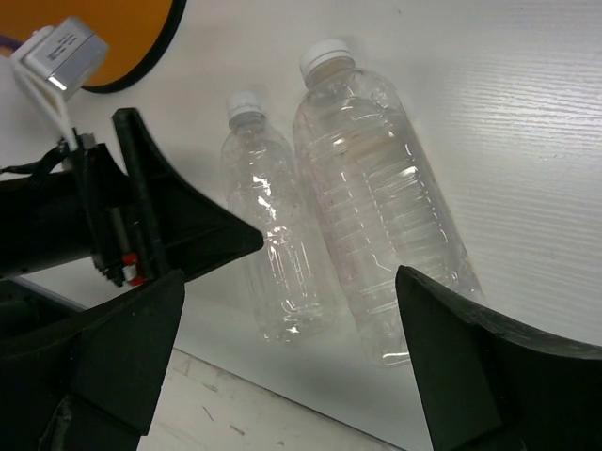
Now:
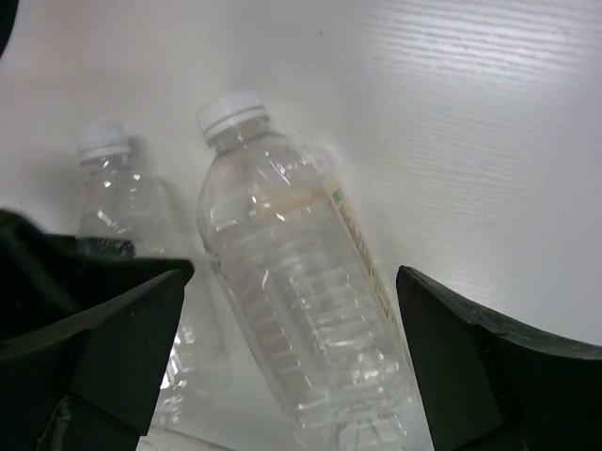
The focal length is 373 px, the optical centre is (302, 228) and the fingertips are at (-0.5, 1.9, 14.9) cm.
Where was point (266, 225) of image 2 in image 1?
[346, 137]
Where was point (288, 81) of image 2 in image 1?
[369, 48]
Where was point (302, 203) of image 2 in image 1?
[378, 119]
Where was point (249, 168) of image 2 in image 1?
[335, 95]
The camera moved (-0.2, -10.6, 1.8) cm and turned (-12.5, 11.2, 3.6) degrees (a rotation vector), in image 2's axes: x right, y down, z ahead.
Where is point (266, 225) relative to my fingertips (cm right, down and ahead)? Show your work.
In image 1: (346, 137)
Lens distortion: small
Without the rotation = (346, 137) rotated by (12.5, -11.2, -3.6) degrees = (264, 44)
Parallax in y = 44 - 225 = -181 px
Pixels from centre = 44 - 228 = -184 px
Depth = (focal length * move down - pixels from centre * move ahead) / parallax = (373 * (-10.6) - (-184) * 1.8) / (-181) = (-3953.8 - (-331.2)) / (-181) = -3622.6 / (-181) = 20.0 cm
Right of the camera = (x - centre x) * depth / focal length = (266 - 302) * 20.0 / 373 = -1.9 cm
Down from the camera = (y - centre y) * depth / focal length = (225 - 228) * 20.0 / 373 = -0.2 cm
Offset = (right, down, depth) - fingertips = (-1.9, -0.2, 20.0) - (-0.5, 1.9, 14.9) = (-1.4, -2.1, 5.1) cm
Between the fingers? no
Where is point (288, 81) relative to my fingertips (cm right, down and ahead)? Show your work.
In image 1: (369, 48)
Lens distortion: small
Without the rotation = (369, 48) rotated by (12.5, -11.2, -3.6) degrees = (284, -65)
Parallax in y = -65 - 81 = -146 px
Pixels from centre = -65 - 228 = -293 px
Depth = (focal length * move down - pixels from centre * move ahead) / parallax = (373 * (-10.6) - (-293) * 1.8) / (-146) = (-3953.8 - (-527.4)) / (-146) = -3426.4 / (-146) = 23.5 cm
Right of the camera = (x - centre x) * depth / focal length = (288 - 302) * 23.5 / 373 = -0.9 cm
Down from the camera = (y - centre y) * depth / focal length = (81 - 228) * 23.5 / 373 = -9.3 cm
Offset = (right, down, depth) - fingertips = (-0.9, -9.3, 23.5) - (-0.5, 1.9, 14.9) = (-0.4, -11.2, 8.6) cm
Between the fingers? no
